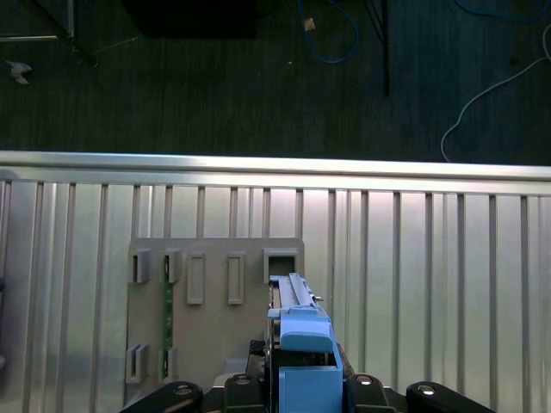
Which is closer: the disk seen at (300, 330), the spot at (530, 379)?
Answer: That's the disk seen at (300, 330).
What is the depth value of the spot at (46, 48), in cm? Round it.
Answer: The spot at (46, 48) sits about 126 centimetres away.
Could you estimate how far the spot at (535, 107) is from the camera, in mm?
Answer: About 1269 millimetres.
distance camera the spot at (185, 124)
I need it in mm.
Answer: About 1245 millimetres from the camera.
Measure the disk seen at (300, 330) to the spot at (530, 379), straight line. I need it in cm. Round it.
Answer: roughly 45 centimetres
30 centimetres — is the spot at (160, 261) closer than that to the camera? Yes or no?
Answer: No.
